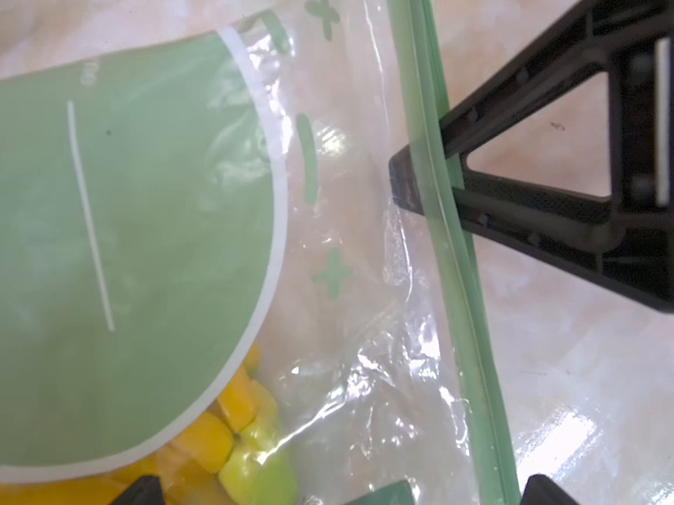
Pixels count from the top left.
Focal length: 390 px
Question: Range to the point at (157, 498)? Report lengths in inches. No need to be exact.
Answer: 4 inches

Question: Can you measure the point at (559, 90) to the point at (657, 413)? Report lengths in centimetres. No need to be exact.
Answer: 14 centimetres

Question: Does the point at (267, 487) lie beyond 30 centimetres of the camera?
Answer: No

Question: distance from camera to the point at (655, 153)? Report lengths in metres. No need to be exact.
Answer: 0.07 metres

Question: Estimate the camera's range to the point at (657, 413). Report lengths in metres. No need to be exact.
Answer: 0.15 metres

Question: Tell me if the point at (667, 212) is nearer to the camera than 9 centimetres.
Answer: Yes

